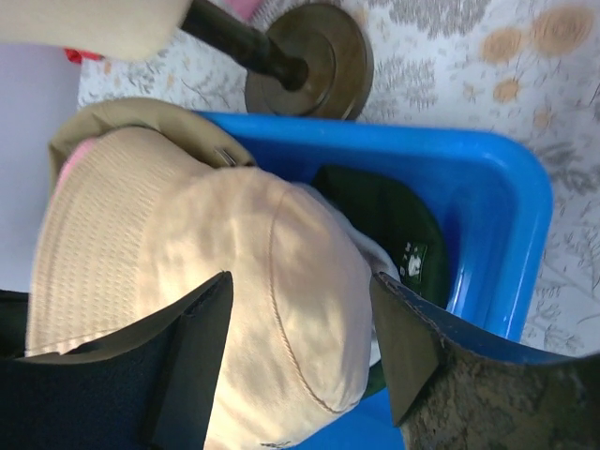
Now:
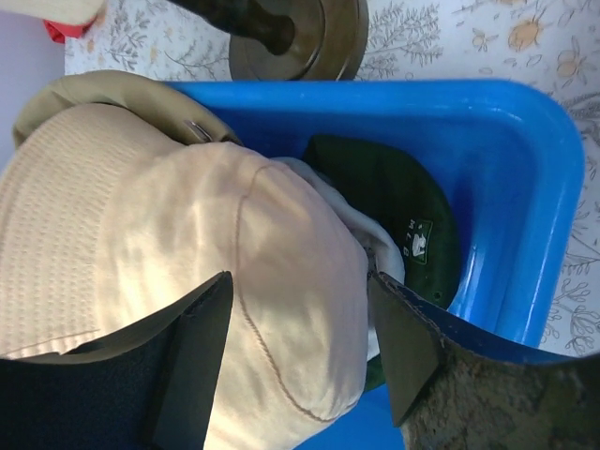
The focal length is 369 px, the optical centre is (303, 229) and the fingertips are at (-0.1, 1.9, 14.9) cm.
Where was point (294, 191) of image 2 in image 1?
[315, 212]
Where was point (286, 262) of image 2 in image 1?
[310, 271]
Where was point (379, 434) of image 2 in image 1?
[375, 438]
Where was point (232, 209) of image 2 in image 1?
[267, 225]
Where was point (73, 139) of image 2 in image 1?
[120, 157]
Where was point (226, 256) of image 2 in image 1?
[262, 264]
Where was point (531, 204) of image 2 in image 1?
[510, 234]
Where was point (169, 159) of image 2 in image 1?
[204, 180]
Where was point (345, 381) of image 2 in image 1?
[353, 377]
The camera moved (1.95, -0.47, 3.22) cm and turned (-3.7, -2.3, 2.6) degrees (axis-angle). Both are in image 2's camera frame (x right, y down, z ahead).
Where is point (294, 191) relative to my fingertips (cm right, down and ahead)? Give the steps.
Same point in image 1: (315, 212)
Lens distortion: small
Corrected for the turn = (315, 212) rotated by (3.7, 2.3, -2.6) degrees = (329, 187)
Shift in x = 329 - 294 = 35 px
Pixels from centre = 329 - 303 = 26 px
Depth = (focal length · move right - pixels from centre · move ahead) / shift = (369 · 1.95 - 26 · 3.22) / 35 = (719.55 - 83.72) / 35 = 635.83 / 35 = 18.2 cm
Right of the camera = (x - centre x) · depth / focal length = (294 - 303) · 18.2 / 369 = -0.4 cm
Down from the camera = (y - centre y) · depth / focal length = (191 - 229) · 18.2 / 369 = -1.9 cm
Offset = (right, down, depth) - fingertips = (-0.4, -1.9, 18.2) - (-0.1, 1.9, 14.9) = (-0.3, -3.8, 3.3) cm
Is that point where the fingertips would close? no
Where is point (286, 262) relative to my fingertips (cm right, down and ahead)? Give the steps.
Same point in image 1: (310, 271)
Lens distortion: small
Corrected for the turn = (310, 271) rotated by (3.7, 2.3, -2.6) degrees = (326, 246)
Shift in x = 326 - 286 = 40 px
Pixels from centre = 326 - 303 = 23 px
Depth = (focal length · move right - pixels from centre · move ahead) / shift = (369 · 1.95 - 23 · 3.22) / 40 = (719.55 - 74.06) / 40 = 645.49 / 40 = 16.1 cm
Right of the camera = (x - centre x) · depth / focal length = (286 - 303) · 16.1 / 369 = -0.7 cm
Down from the camera = (y - centre y) · depth / focal length = (262 - 229) · 16.1 / 369 = 1.4 cm
Offset = (right, down, depth) - fingertips = (-0.7, 1.4, 16.1) - (-0.1, 1.9, 14.9) = (-0.6, -0.5, 1.2) cm
Is that point where the fingertips would close? maybe
